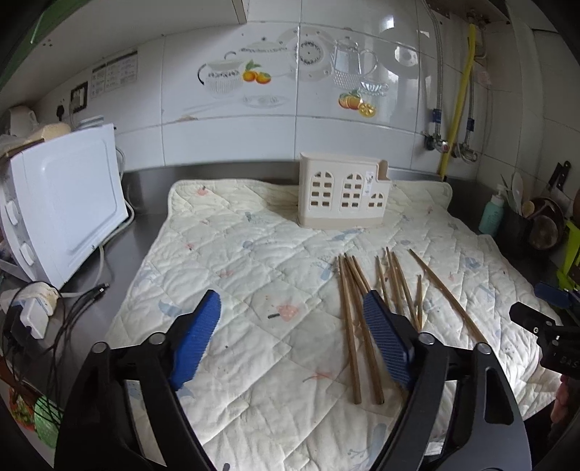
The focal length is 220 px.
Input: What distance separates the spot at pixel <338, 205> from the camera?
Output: About 0.44 m
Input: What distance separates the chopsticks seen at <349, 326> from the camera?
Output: About 0.24 m
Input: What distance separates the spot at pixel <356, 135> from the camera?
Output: About 0.50 m
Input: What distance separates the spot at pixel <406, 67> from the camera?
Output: About 0.41 m
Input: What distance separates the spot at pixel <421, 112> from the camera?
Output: About 0.47 m
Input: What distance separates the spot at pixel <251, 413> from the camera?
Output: About 0.15 m
